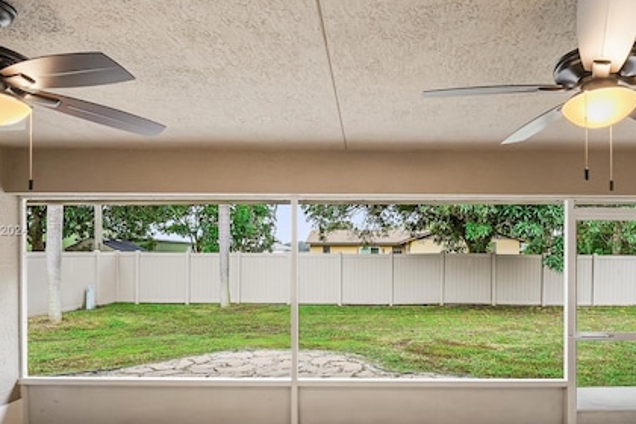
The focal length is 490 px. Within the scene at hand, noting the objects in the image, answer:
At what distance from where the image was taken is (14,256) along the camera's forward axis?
4.24 meters

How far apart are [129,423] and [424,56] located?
3915 mm

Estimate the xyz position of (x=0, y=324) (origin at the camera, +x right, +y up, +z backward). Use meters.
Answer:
(-2.68, -0.96, -4.09)

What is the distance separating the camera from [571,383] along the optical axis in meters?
4.18

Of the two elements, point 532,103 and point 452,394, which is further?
point 452,394

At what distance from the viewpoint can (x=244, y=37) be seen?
2056 mm

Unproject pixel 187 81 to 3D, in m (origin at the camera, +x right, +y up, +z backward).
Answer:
(-0.68, 0.68, -2.57)

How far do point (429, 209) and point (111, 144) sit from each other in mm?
4076

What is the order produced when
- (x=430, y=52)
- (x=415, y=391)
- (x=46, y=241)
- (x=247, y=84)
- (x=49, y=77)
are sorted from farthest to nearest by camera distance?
1. (x=46, y=241)
2. (x=415, y=391)
3. (x=247, y=84)
4. (x=430, y=52)
5. (x=49, y=77)

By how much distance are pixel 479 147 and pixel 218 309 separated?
3.87 m

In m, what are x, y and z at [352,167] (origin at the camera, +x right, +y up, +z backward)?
(0.29, 0.38, -4.21)

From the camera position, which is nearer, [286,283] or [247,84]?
[247,84]

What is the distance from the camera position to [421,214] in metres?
6.55

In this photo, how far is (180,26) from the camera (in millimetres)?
1967

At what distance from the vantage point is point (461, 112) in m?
3.11

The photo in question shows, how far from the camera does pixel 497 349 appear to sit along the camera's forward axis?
234 inches

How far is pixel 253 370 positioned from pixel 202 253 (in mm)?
1677

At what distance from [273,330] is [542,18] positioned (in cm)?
527

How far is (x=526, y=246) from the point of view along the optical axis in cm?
602

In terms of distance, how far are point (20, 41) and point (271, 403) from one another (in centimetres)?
334

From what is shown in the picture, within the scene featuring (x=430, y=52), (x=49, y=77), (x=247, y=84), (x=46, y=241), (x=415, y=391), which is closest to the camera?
(x=49, y=77)

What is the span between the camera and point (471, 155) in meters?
4.19

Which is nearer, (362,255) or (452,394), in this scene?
(452,394)
